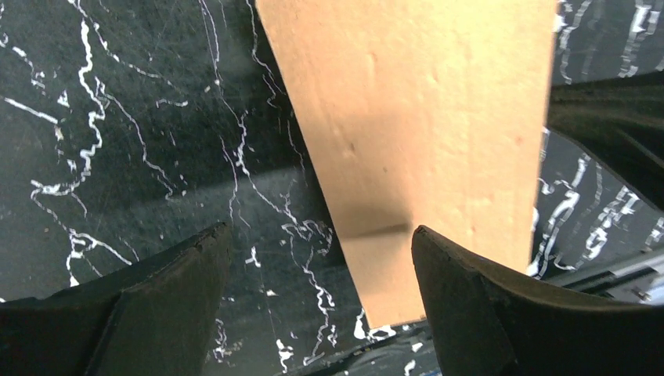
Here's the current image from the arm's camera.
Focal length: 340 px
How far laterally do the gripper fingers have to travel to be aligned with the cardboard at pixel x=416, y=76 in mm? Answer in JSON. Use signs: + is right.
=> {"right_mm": 33}
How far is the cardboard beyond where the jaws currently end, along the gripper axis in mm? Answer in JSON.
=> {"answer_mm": 21}
